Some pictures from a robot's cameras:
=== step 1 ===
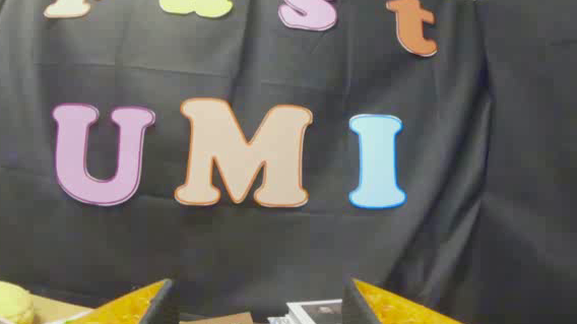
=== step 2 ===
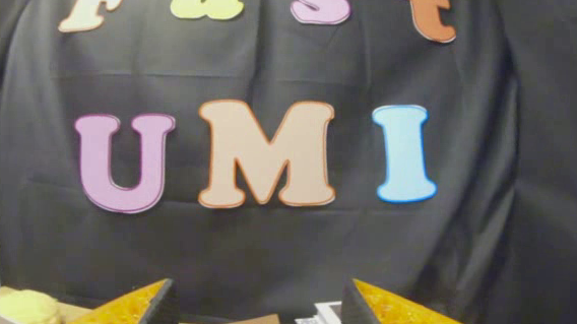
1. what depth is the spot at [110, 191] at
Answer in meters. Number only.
0.884
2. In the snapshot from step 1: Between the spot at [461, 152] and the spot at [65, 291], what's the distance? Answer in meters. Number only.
1.381
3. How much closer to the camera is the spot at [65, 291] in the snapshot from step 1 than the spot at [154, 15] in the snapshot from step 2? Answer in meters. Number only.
0.194
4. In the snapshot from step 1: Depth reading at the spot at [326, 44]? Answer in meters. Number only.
1.023
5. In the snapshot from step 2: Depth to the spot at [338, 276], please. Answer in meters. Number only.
0.883
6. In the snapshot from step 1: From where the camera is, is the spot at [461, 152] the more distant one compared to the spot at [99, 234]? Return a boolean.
true
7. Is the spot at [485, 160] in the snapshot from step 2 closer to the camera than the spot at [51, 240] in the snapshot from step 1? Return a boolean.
false
